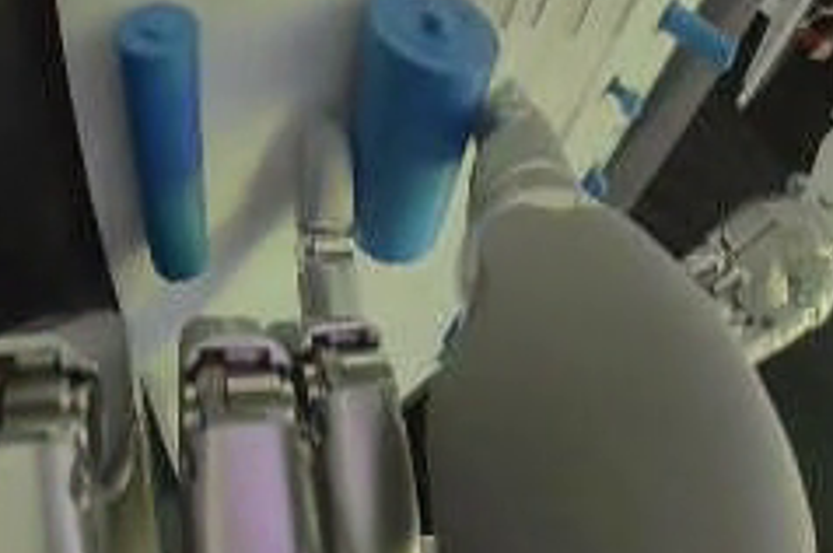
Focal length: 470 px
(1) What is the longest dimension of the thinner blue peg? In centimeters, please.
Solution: 4.7 centimeters
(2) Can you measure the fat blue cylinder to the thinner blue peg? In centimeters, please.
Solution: 5.6 centimeters
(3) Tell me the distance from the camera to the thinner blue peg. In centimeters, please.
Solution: 7.4 centimeters
